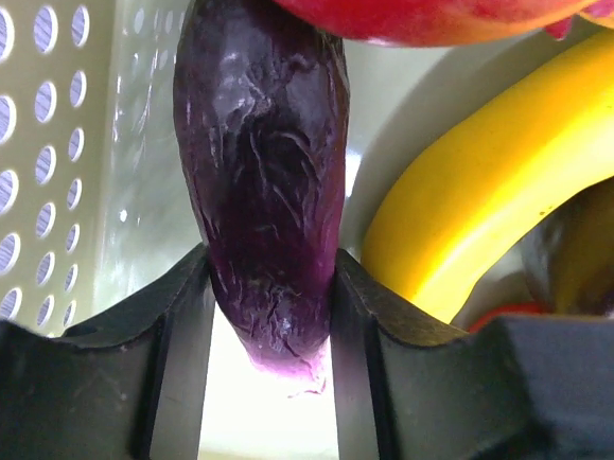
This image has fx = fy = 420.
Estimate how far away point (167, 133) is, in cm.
13.1
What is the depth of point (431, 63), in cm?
12.2
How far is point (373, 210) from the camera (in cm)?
14.3
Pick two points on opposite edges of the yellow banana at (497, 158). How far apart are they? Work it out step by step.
Real size ≈ 3.2 cm
Endpoints: (464, 121), (545, 213)
Size in the image = √((545 − 464)² + (213 − 121)²) = 123 px
